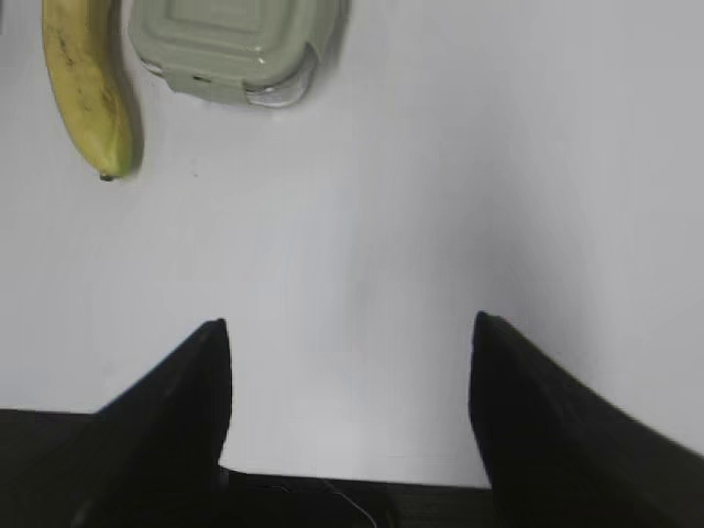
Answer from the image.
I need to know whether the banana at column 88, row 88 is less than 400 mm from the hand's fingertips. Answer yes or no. yes
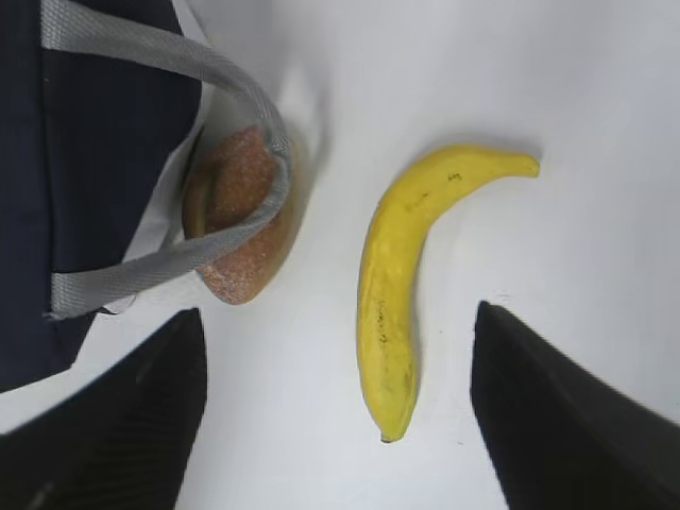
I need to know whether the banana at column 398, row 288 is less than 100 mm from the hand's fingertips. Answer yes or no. no
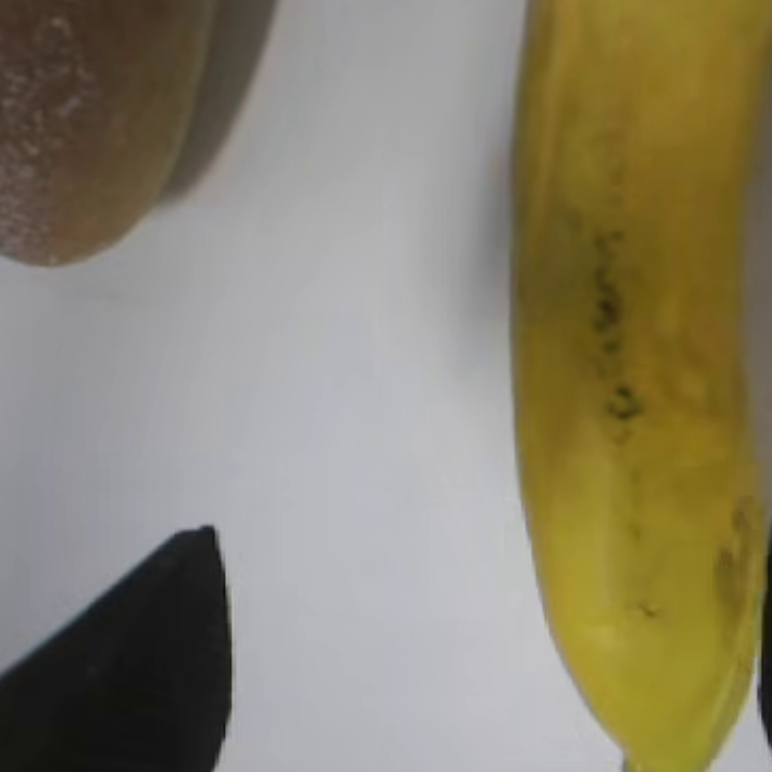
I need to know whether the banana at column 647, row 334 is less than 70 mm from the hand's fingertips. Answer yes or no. yes
